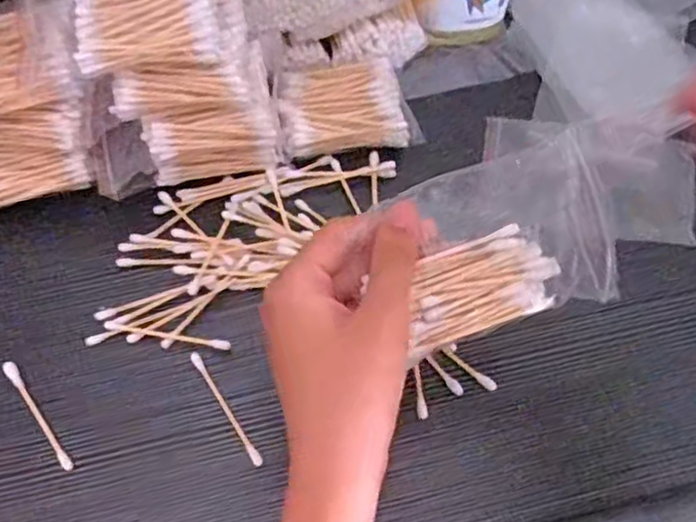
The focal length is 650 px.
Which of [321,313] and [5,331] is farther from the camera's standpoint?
[5,331]

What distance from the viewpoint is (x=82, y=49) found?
1.046 feet

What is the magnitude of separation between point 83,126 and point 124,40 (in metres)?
0.056

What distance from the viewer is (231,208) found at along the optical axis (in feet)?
1.247

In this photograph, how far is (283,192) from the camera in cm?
38.8

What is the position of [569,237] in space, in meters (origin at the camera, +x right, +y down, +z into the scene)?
(0.098, -0.010, 0.300)

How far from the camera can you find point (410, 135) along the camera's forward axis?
1.331 feet

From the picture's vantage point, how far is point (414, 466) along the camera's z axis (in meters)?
0.339

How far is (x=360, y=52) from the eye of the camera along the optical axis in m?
0.428

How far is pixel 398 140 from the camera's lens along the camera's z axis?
1.329 ft

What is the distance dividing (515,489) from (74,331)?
0.269m

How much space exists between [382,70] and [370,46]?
22mm

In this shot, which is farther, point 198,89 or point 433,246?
point 198,89

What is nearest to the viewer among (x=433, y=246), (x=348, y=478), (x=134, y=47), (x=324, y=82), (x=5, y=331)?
(x=348, y=478)

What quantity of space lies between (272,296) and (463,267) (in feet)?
0.281

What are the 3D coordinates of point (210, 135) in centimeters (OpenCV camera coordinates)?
(-7.7, -6.9, 36.0)

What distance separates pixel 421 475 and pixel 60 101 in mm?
278

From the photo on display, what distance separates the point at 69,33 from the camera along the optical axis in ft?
1.051

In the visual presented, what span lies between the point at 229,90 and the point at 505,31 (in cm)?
21.3

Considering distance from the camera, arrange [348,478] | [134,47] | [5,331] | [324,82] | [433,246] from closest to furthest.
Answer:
1. [348,478]
2. [433,246]
3. [134,47]
4. [5,331]
5. [324,82]

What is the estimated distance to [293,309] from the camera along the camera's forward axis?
0.840 feet

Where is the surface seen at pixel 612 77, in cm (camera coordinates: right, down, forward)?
(16.9, -11.7, 44.2)

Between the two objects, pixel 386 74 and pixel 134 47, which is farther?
pixel 386 74
